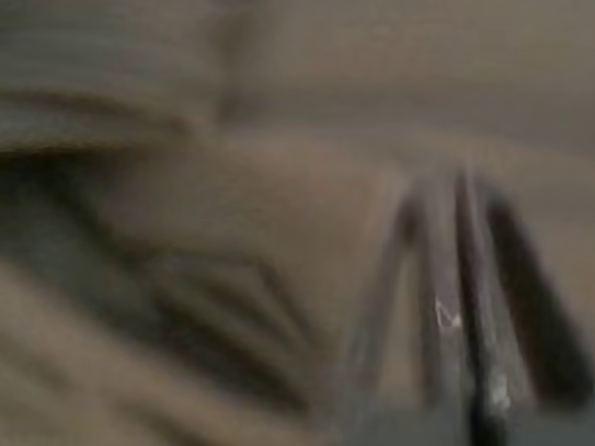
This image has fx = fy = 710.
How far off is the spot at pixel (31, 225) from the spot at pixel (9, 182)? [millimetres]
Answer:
16 mm
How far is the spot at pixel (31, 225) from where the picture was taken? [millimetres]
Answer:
233 mm
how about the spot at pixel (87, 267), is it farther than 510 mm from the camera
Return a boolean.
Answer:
false
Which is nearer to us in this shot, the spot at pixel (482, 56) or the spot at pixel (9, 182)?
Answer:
the spot at pixel (482, 56)
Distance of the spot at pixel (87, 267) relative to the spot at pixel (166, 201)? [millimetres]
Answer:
34 mm
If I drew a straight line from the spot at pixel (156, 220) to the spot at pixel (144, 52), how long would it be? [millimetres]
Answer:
54 mm
